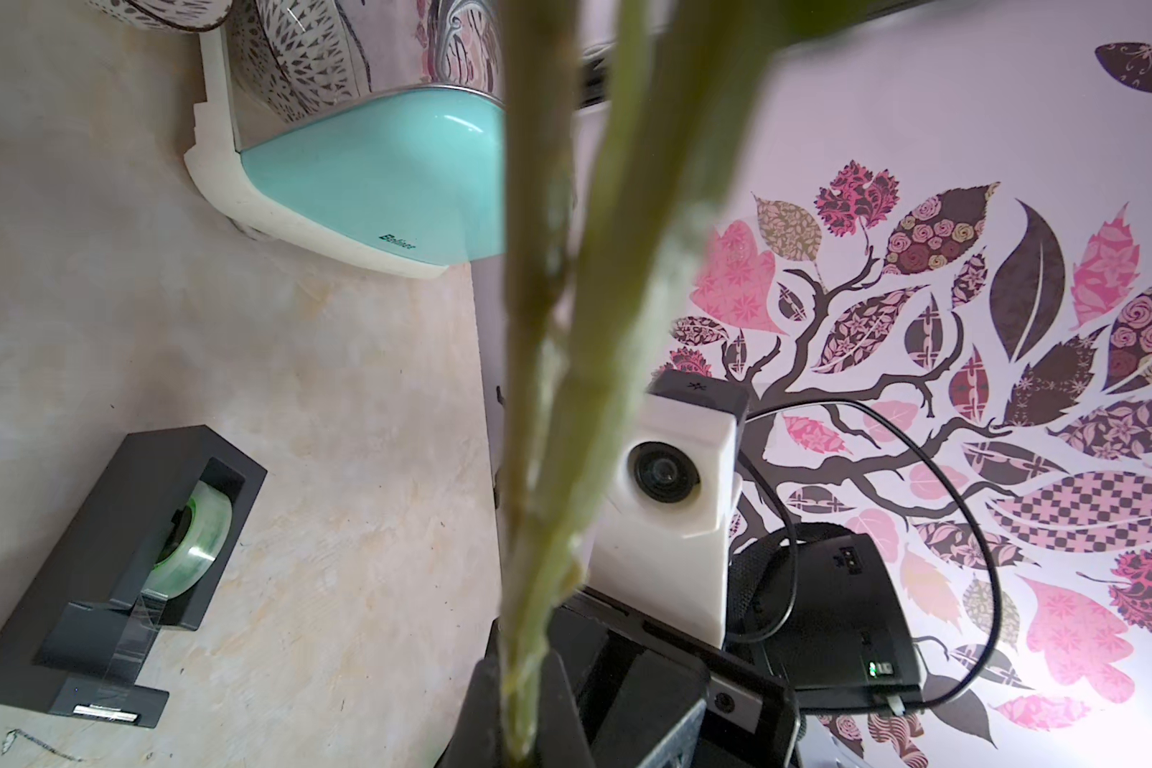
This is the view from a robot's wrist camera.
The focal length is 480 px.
the black dispenser located at column 112, row 582 width estimate: 6.9 cm
lens-to-black dispenser located at column 112, row 582 distance: 19.0 cm
